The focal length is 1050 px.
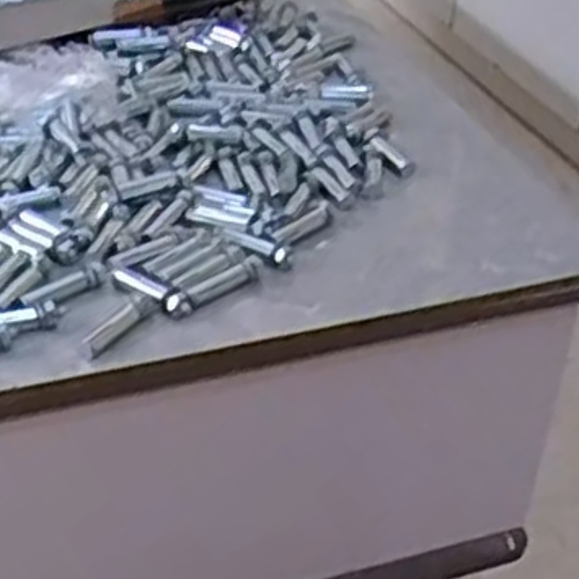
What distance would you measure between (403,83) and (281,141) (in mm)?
140

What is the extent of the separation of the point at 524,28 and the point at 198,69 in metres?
1.010

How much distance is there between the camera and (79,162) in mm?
704

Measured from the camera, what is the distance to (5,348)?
563mm

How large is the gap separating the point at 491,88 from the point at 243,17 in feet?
3.326

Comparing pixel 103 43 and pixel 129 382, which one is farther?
pixel 103 43

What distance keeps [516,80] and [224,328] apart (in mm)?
1312

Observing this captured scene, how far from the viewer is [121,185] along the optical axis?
26.85 inches

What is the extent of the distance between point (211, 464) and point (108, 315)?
21.8cm

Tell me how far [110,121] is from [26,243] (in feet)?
0.485

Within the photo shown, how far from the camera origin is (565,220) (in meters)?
0.681

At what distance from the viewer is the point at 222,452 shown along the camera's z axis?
2.506 ft

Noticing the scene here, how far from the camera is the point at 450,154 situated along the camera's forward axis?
0.736 metres

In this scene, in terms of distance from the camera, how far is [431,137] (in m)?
0.753

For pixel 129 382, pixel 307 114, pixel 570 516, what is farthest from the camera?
pixel 570 516

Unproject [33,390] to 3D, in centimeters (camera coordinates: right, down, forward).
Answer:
(-13.4, 5.3, 54.7)

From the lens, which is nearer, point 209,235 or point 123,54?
point 209,235

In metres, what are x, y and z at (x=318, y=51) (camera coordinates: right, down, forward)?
(0.025, -0.199, 0.869)

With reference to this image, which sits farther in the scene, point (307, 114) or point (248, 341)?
point (307, 114)

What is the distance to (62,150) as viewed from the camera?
2.331 ft

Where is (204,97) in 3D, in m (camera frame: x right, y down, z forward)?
(-0.064, -0.146, 0.789)

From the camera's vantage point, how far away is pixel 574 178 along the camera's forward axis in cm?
172.0

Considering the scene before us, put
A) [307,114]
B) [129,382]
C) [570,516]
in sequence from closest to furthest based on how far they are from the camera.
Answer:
1. [129,382]
2. [307,114]
3. [570,516]
